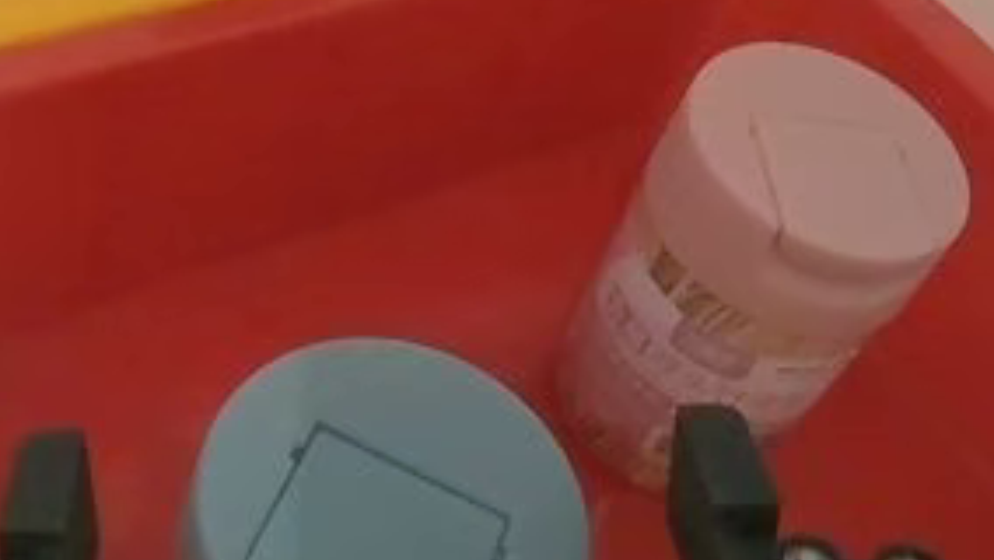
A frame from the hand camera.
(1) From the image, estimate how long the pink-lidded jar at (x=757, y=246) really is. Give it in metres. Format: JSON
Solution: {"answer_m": 0.085}
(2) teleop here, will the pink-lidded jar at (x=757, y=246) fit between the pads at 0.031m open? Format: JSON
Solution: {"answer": false}
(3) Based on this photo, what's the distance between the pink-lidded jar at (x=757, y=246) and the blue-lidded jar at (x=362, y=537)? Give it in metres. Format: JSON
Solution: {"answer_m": 0.088}
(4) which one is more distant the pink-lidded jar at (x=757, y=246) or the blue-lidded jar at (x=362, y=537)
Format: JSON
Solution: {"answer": "pink-lidded jar"}
